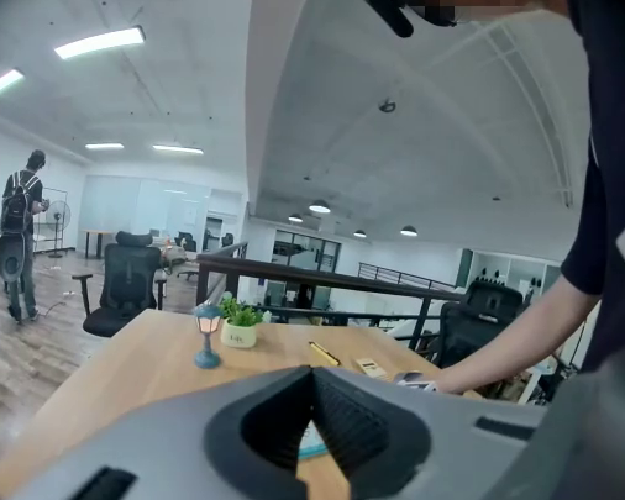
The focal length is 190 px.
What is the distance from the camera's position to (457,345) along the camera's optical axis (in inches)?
31.82

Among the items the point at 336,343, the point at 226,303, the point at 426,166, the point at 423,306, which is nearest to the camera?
the point at 226,303

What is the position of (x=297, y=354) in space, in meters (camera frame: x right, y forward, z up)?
(-0.056, 0.594, -0.371)

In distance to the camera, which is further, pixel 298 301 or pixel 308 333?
pixel 298 301

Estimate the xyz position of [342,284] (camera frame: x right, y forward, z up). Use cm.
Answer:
(17.3, 103.8, -19.6)

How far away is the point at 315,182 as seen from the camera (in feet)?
18.091

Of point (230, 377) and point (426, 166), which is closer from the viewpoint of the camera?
point (230, 377)

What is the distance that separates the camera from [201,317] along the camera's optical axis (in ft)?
1.358

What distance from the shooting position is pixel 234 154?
172.98 inches

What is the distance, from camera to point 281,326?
31.80 inches

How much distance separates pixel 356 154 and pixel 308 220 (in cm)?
373.8

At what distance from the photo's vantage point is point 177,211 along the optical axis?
4.039 m

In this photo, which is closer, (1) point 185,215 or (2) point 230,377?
(2) point 230,377

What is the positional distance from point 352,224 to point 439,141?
15.373 ft

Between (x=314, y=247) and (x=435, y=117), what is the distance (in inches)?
232.27

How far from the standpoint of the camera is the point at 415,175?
400.6 centimetres

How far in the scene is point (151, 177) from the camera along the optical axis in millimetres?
3662

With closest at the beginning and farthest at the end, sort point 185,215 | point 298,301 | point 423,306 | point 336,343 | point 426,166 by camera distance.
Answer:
point 336,343, point 423,306, point 426,166, point 185,215, point 298,301

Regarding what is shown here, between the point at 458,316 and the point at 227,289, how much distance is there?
48.02 inches

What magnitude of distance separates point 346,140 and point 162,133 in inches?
169.61

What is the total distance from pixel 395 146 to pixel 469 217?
3.422 metres

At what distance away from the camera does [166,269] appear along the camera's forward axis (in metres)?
1.592

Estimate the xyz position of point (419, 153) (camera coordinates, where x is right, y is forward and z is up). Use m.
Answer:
(2.061, 3.217, 1.934)
